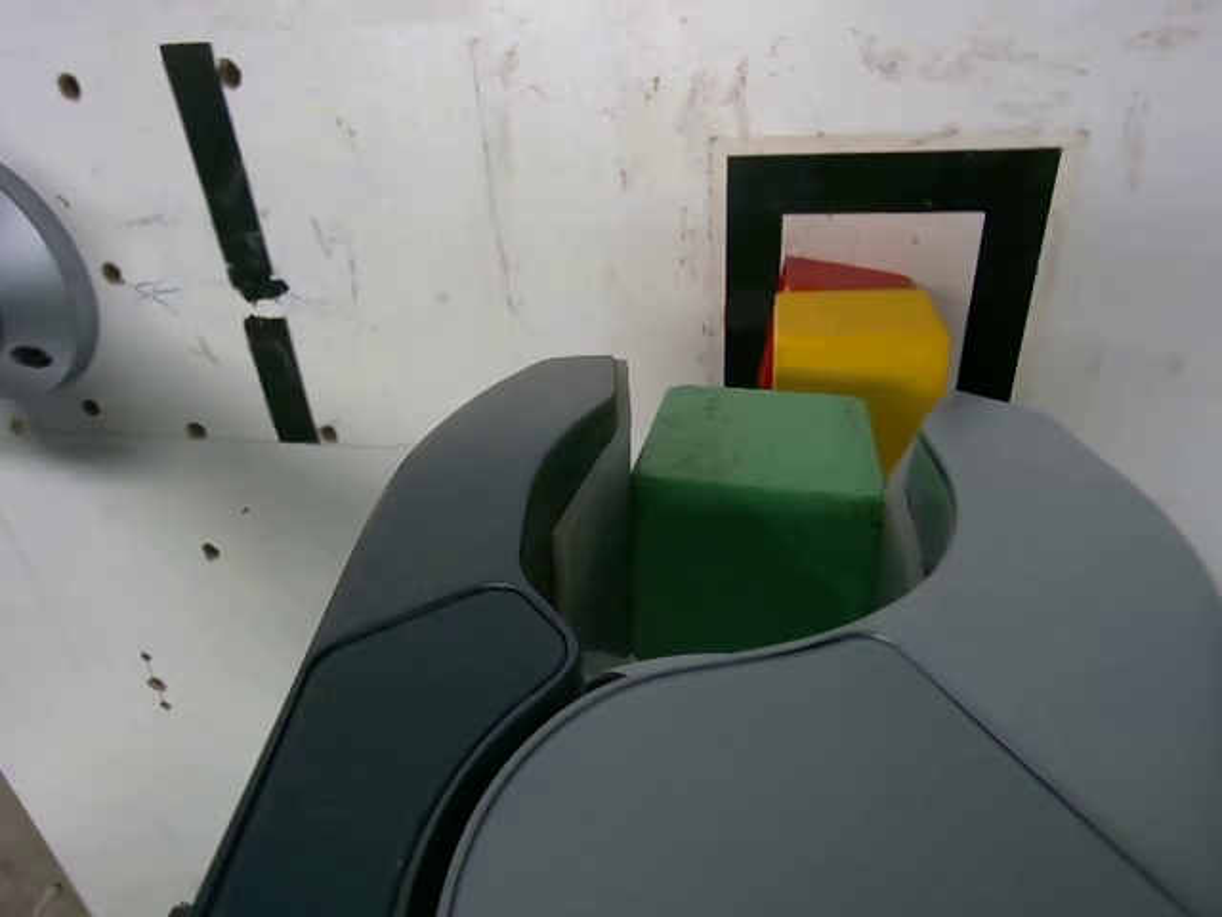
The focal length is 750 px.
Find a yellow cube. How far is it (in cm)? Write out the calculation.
Location: (875, 344)
Endpoints: (776, 381), (948, 381)
Apparent size = 948 − 776 = 172 px
Actual size ≈ 3.8 cm
Depth = focal length × actual size ÷ apparent size = 750 × 3.8 ÷ 172 = 16.6 cm
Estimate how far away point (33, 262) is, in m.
0.285
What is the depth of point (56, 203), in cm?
28.5
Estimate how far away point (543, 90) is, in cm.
23.1
